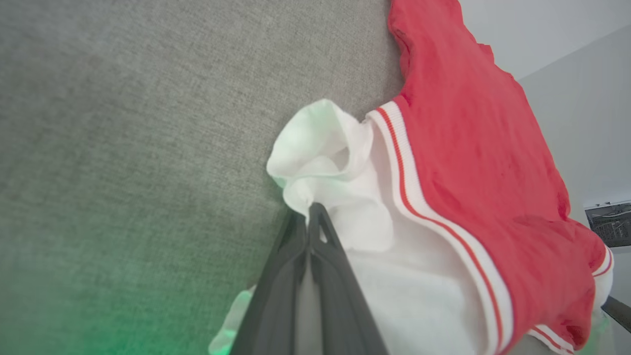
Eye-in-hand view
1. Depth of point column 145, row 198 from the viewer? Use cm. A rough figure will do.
The camera is 8 cm from point column 145, row 198.
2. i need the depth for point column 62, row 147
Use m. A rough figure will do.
About 0.07 m from the camera.
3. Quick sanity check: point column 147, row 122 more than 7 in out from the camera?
no
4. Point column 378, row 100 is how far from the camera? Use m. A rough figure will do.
The depth is 0.14 m.
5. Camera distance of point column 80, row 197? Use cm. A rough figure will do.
Close to 7 cm.
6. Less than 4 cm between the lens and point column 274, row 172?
no
